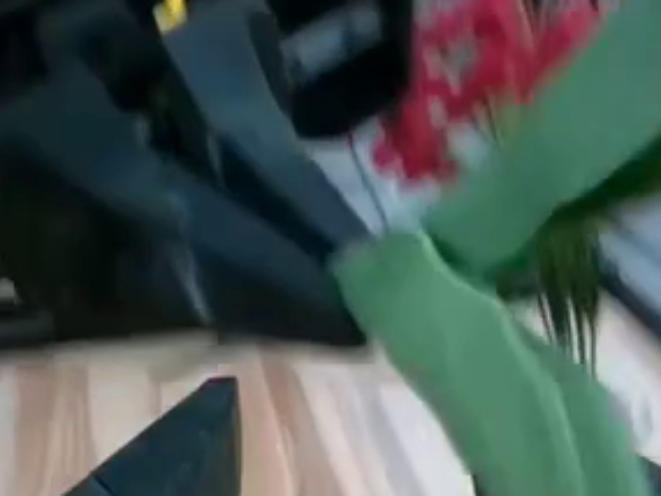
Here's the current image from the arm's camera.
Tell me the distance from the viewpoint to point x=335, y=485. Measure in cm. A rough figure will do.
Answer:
That's 54 centimetres.
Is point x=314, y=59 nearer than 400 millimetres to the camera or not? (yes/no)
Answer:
Yes
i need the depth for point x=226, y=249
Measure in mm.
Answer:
Its depth is about 138 millimetres.
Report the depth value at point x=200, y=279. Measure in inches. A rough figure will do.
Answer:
The depth is 6 inches.
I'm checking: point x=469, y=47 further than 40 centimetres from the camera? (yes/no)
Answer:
No
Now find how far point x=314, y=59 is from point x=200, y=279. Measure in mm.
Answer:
Estimated: 96 millimetres.
